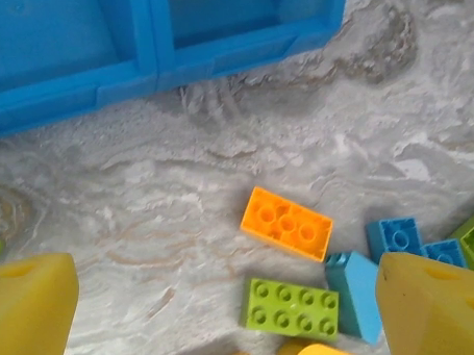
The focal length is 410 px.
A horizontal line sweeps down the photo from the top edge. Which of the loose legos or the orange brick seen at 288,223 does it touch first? the orange brick
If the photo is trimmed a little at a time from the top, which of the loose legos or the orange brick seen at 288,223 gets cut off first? the orange brick
